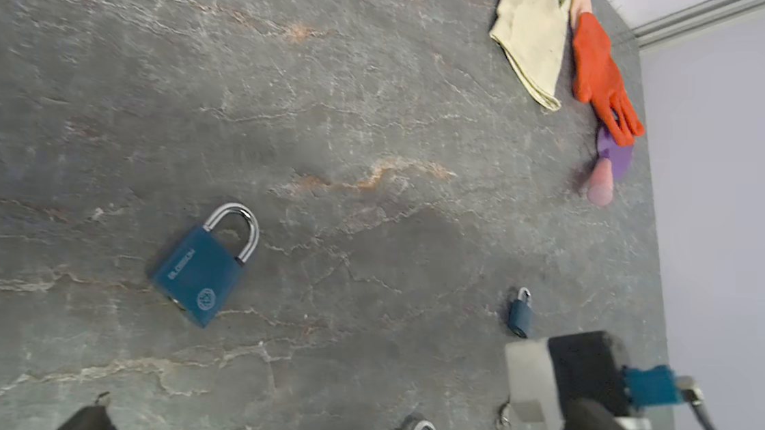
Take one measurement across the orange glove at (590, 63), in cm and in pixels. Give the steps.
True span: about 18.0 cm
Edges: (571, 14), (622, 145)
Apparent span = sqrt((622 - 571)^2 + (145 - 14)^2) = 141 px
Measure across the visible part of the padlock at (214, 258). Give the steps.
True span: about 3.5 cm
Edges: (186, 235), (238, 279)
Apparent span = sqrt((238 - 186)^2 + (279 - 235)^2) = 68 px
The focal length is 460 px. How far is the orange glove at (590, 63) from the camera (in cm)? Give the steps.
Distance from the camera = focal length * true span / apparent span = 460 * 18.0 / 141 = 58.7 cm
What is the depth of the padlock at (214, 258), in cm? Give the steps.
Distance from the camera = focal length * true span / apparent span = 460 * 3.5 / 68 = 23.7 cm
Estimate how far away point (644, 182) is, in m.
0.716
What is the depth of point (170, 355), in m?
0.235
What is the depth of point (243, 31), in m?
0.296
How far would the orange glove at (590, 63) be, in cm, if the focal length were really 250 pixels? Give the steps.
Distance from the camera = focal length * true span / apparent span = 250 * 18.0 / 141 = 31.9 cm
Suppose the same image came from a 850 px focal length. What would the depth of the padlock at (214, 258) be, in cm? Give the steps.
Distance from the camera = focal length * true span / apparent span = 850 * 3.5 / 68 = 43.8 cm
